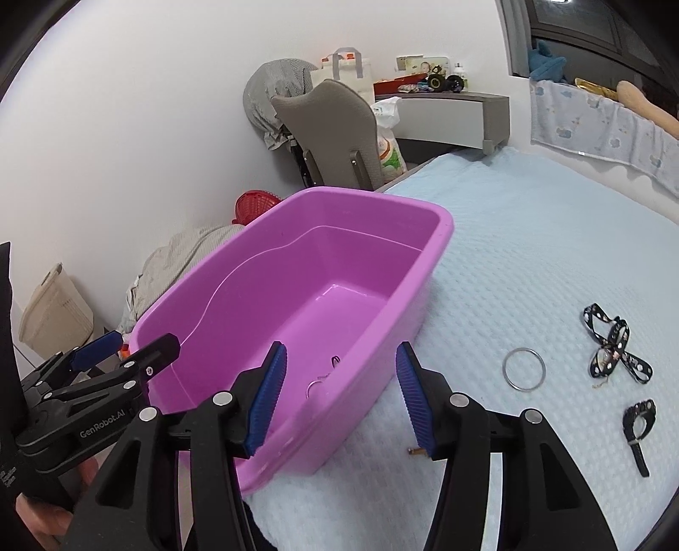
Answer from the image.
Pixel <180, 439> further away than pixel <455, 282>?
Answer:
no
Which is closest to the camera between the bed seen at <531, 254> and pixel <220, 171>?
Answer:
the bed seen at <531, 254>
distance camera pixel <149, 174>
[millimetres]
Answer:
832 mm
